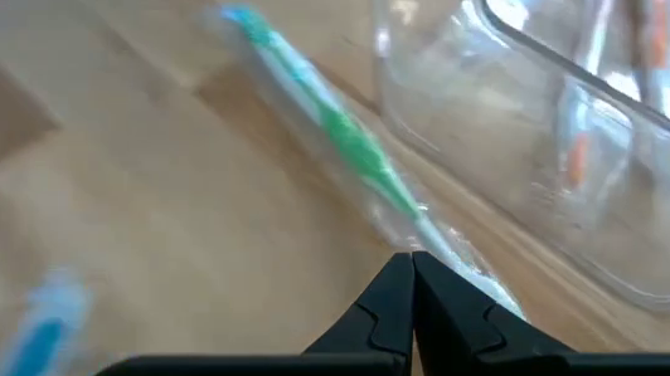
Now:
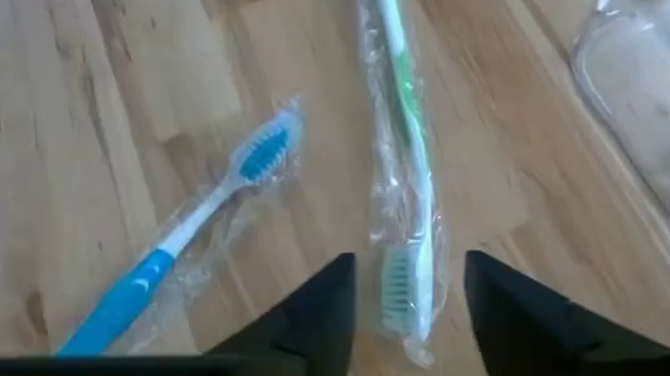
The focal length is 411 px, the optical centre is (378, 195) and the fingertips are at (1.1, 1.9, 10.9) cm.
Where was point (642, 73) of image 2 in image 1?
[450, 102]
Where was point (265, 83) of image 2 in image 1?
[35, 260]
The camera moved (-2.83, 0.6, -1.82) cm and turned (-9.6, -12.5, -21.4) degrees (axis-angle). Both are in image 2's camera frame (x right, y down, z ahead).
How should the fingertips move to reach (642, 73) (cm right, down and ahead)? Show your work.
Match in image 1: (450, 102)
Lens distortion: small
Corrected for the turn = (450, 102) rotated by (9.6, 12.5, 21.4) degrees = (600, 73)
Disparity in x = 600 - 642 = -42 px
Pixels from centre = 600 - 378 = 222 px
Depth = (focal length * move right - pixels from centre * move ahead) / disparity = (411 * (-2.83) - 222 * (-1.82)) / (-42) = (-1163.13 - (-404.04)) / (-42) = -759.09 / (-42) = 18.1 cm
Right of the camera ≈ 11.8 cm
Down from the camera ≈ -5.4 cm
Offset = (right, down, depth) - fingertips = (11.8, -5.4, 18.1) - (1.1, 1.9, 10.9) = (10.7, -7.3, 7.2) cm
Between the fingers? no
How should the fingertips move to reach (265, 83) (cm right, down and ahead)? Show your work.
Match in image 1: (35, 260)
Lens distortion: small
Corrected for the turn = (35, 260) rotated by (9.6, 12.5, 21.4) degrees = (173, 90)
Disparity in x = 173 - 265 = -92 px
Pixels from centre = 173 - 378 = -205 px
Depth = (focal length * move right - pixels from centre * move ahead) / disparity = (411 * (-2.83) - (-205) * (-1.82)) / (-92) = (-1163.13 - 373.1) / (-92) = -1536.23 / (-92) = 16.7 cm
Right of the camera = (x - centre x) * depth / focal length = (265 - 378) * 16.7 / 411 = -4.6 cm
Down from the camera = (y - centre y) * depth / focal length = (83 - 195) * 16.7 / 411 = -4.6 cm
Offset = (right, down, depth) - fingertips = (-4.6, -4.6, 16.7) - (1.1, 1.9, 10.9) = (-5.7, -6.5, 5.8) cm
Between the fingers? no
